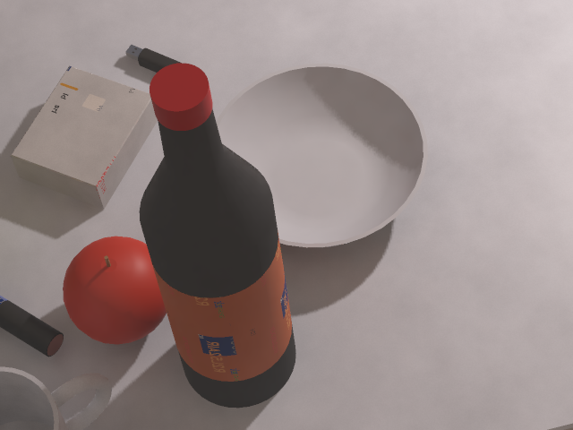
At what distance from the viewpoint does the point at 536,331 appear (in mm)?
1021

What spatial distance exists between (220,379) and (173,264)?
0.14 metres

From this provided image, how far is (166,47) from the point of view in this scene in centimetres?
116.9

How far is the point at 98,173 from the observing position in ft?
3.54

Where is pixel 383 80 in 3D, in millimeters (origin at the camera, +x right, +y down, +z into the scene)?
(69, -95, 1094)

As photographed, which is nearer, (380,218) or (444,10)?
(380,218)

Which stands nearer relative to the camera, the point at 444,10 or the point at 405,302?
the point at 405,302

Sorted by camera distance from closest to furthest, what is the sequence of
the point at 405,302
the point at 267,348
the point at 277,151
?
the point at 267,348 → the point at 405,302 → the point at 277,151

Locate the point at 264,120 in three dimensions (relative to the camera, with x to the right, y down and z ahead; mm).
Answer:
(-16, -68, 1108)

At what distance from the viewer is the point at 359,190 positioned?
1.08 meters

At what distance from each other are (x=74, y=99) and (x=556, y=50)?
1.165ft

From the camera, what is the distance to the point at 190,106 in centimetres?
76.6

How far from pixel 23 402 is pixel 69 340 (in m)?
0.07

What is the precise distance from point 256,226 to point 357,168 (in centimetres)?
25.4

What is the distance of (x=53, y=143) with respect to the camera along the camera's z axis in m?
1.09

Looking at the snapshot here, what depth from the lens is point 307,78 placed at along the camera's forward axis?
110.9 cm

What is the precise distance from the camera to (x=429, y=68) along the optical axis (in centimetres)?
114.1
